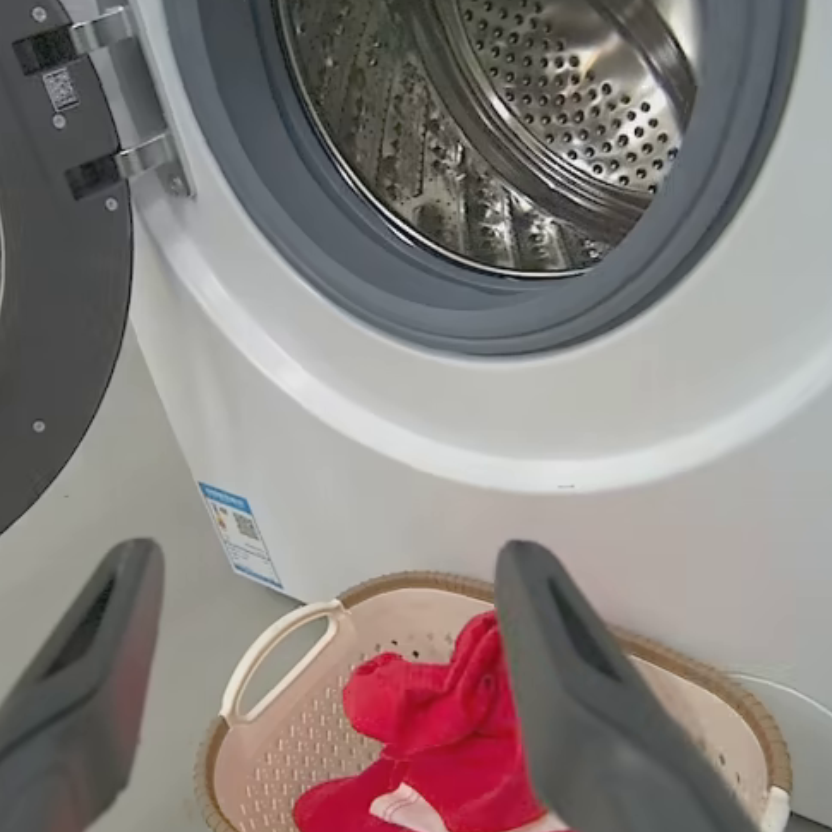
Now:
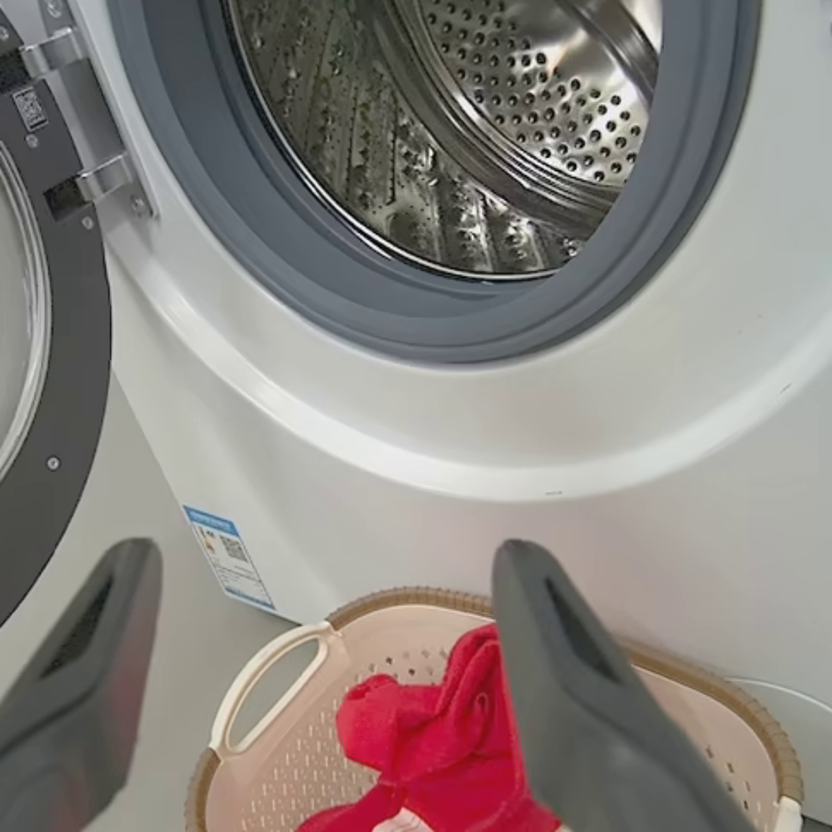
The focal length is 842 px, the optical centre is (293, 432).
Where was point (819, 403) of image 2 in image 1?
[831, 412]
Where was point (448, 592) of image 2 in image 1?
[457, 578]
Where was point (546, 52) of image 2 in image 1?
[579, 55]
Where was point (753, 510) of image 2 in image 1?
[761, 511]
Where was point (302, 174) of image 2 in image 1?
[338, 162]
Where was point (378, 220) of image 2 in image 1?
[406, 211]
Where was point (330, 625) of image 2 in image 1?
[340, 603]
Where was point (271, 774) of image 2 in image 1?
[276, 745]
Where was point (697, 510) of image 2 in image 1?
[706, 508]
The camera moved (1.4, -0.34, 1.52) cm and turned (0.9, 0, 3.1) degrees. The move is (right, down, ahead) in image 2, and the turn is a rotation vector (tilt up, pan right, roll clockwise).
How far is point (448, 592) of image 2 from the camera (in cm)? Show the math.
Match in image 1: (457, 578)
Lens distortion: small
Corrected for the turn = (457, 578) rotated by (-0.9, 0, -3.1) degrees = (465, 583)
Disparity in x = 465 - 448 = 17 px
Pixels from centre = 465 - 293 = 172 px
Depth = (focal length · move right - pixels from centre · move ahead) / disparity = (842 · 1.4 - 172 · 1.52) / 17 = (1178.8 - 261.44) / 17 = 917.36 / 17 = 54.0 cm
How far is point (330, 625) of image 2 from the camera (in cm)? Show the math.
Match in image 1: (340, 603)
Lens distortion: small
Corrected for the turn = (340, 603) rotated by (-0.9, 0, -3.1) degrees = (350, 614)
Disparity in x = 350 - 330 = 20 px
Pixels from centre = 350 - 293 = 57 px
Depth = (focal length · move right - pixels from centre · move ahead) / disparity = (842 · 1.4 - 57 · 1.52) / 20 = (1178.8 - 86.64) / 20 = 1092.16 / 20 = 54.6 cm
